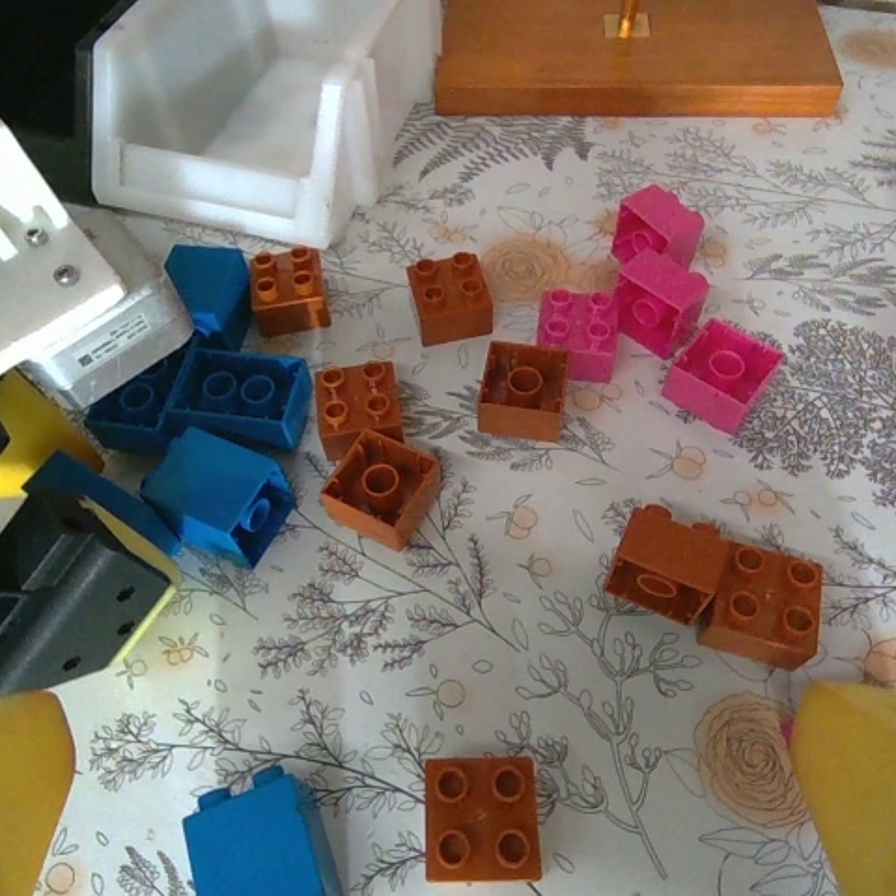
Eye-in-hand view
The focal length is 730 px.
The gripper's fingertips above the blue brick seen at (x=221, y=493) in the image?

No

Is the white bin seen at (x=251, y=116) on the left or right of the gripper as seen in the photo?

left

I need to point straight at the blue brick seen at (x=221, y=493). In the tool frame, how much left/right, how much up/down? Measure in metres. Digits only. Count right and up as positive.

(-0.069, -0.048)

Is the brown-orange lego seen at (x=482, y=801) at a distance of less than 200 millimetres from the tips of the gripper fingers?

Yes

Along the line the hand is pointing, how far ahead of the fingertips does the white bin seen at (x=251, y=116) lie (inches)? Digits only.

15.1

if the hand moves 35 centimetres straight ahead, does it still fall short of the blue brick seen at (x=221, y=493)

No

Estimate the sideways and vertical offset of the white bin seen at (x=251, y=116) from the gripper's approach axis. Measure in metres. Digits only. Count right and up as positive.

(-0.096, 0.068)

